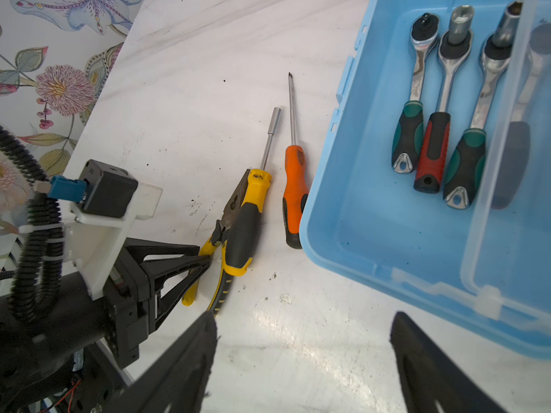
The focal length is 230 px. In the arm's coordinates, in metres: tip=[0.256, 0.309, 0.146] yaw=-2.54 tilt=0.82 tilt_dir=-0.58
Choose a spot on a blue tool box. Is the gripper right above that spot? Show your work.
Blue tool box: pixel (516, 271)
Spot straight below the gripper: (354, 292)
Error right in the image ≈ 0.122 m
Error up in the image ≈ 0.018 m
Image right, in the arm's axes = (cos(yaw), sin(yaw)) = (cos(-2.54), sin(-2.54)) = (-0.824, -0.566)
Image up, in the arm's axes = (-sin(yaw), cos(yaw)) = (0.566, -0.824)
Move = error right × image right + error up × image up = 0.122 × (-0.824, -0.566) + 0.018 × (0.566, -0.824) = (-0.090, -0.084) m
Target = tip + move = (0.256, 0.309) + (-0.090, -0.084) = (0.166, 0.225) m
Distance to move = √((-0.090)² + (-0.084)²) = 0.123 m
Lined up (within 0.02 m)? 0.123 ≥ 0.02, so no
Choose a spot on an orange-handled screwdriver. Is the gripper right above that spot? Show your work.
Orange-handled screwdriver: pixel (295, 194)
Spot straight below the gripper: (354, 292)
Error right in the image ≈ -0.046 m
Error up in the image ≈ 0.086 m
Image right, in the arm's axes = (cos(yaw), sin(yaw)) = (cos(-2.54), sin(-2.54)) = (-0.824, -0.566)
Image up, in the arm's axes = (-sin(yaw), cos(yaw)) = (0.566, -0.824)
Move = error right × image right + error up × image up = -0.046 × (-0.824, -0.566) + 0.086 × (0.566, -0.824) = (0.087, -0.045) m
Target = tip + move = (0.256, 0.309) + (0.087, -0.045) = (0.343, 0.264) m
Distance to move = √(0.087² + (-0.045)²) = 0.098 m
Lined up (within 0.02 m)? 0.098 ≥ 0.02, so no
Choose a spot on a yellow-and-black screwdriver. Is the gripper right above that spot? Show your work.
Yellow-and-black screwdriver: pixel (240, 243)
Spot straight below the gripper: (354, 292)
Error right in the image ≈ -0.106 m
Error up in the image ≈ 0.044 m
Image right, in the arm's axes = (cos(yaw), sin(yaw)) = (cos(-2.54), sin(-2.54)) = (-0.824, -0.566)
Image up, in the arm's axes = (-sin(yaw), cos(yaw)) = (0.566, -0.824)
Move = error right × image right + error up × image up = -0.106 × (-0.824, -0.566) + 0.044 × (0.566, -0.824) = (0.112, 0.024) m
Target = tip + move = (0.256, 0.309) + (0.112, 0.024) = (0.368, 0.333) m
Distance to move = √(0.112² + 0.024²) = 0.115 m
Lined up (within 0.02 m)? 0.115 ≥ 0.02, so no
